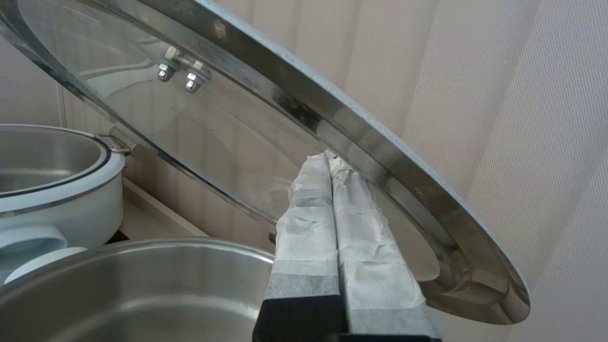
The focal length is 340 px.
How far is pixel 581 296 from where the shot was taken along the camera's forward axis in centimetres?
26.0

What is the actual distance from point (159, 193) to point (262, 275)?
0.392 meters

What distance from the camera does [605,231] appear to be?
9.59 inches

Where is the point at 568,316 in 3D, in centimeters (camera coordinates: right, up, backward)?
(21.5, -11.8, -26.8)

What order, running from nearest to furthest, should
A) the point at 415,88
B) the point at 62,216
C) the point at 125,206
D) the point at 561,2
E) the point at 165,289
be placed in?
the point at 561,2 → the point at 415,88 → the point at 165,289 → the point at 62,216 → the point at 125,206

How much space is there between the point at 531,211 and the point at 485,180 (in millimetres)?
42

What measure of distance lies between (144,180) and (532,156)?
66.2cm

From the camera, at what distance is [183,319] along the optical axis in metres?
0.356

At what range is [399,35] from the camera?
0.303 meters

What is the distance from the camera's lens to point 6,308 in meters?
0.261

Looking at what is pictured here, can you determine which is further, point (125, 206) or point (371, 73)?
point (125, 206)

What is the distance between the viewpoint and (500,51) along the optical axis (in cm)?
26.0

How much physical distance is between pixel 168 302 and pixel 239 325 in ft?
0.265

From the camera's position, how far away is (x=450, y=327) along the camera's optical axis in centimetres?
33.3

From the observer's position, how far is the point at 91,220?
479 mm

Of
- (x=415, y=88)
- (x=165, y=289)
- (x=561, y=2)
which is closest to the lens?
(x=561, y=2)

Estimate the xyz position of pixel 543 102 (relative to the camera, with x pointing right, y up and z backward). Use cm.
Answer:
(17.9, 5.1, -25.1)

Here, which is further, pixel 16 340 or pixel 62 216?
pixel 62 216

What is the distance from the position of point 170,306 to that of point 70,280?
0.101m

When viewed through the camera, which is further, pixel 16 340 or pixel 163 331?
pixel 163 331

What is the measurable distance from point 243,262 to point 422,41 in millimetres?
280

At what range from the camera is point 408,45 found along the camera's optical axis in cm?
30.0

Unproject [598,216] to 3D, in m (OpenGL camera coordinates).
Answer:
(0.216, -0.033, -0.244)
